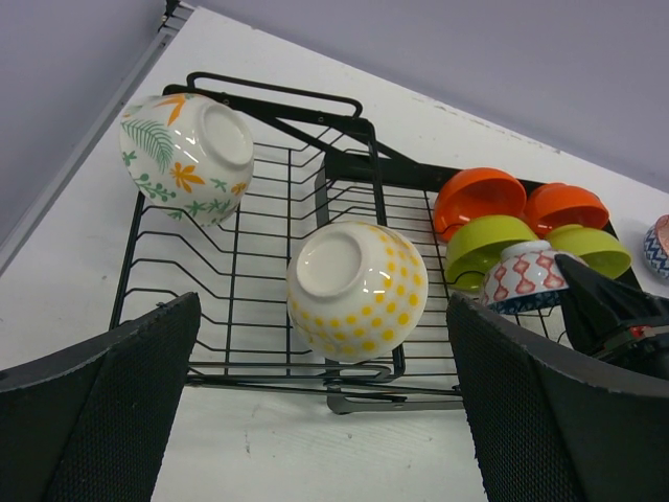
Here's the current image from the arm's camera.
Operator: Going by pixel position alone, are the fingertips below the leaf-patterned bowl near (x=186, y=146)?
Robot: Yes.
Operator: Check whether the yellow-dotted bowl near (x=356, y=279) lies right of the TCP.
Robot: Yes.
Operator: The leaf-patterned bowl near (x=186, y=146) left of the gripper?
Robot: Yes.
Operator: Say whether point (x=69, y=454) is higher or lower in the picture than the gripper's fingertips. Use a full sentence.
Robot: Point (x=69, y=454) is lower in the picture.
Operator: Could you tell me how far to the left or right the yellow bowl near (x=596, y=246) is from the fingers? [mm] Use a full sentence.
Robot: The lateral move that lines the hand up with the yellow bowl near (x=596, y=246) is 295 mm right.
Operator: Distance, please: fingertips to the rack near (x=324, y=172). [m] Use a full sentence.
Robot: Distance from the claw tips to the rack near (x=324, y=172) is estimated at 0.328 m.
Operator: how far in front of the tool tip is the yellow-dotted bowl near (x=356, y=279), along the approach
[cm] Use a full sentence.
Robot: The gripper's remaining advance to be level with the yellow-dotted bowl near (x=356, y=279) is 8.0 cm.
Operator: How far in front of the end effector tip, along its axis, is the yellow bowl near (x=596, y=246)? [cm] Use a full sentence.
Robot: Along the tool axis, the yellow bowl near (x=596, y=246) sits beyond the tool tip by 22.5 cm.
